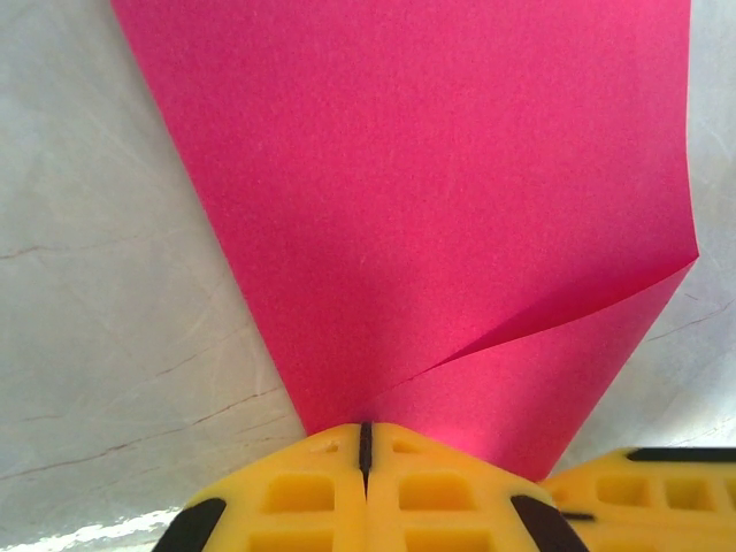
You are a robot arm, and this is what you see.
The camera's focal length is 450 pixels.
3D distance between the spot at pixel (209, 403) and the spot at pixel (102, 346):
2.0 cm
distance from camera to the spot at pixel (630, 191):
9.4 cm
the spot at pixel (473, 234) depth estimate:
8.2 cm
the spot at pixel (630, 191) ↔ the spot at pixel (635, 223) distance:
0.8 cm
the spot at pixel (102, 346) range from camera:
6.6 cm
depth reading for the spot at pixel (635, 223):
9.8 cm
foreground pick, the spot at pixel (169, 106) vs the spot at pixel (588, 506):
the spot at pixel (169, 106)
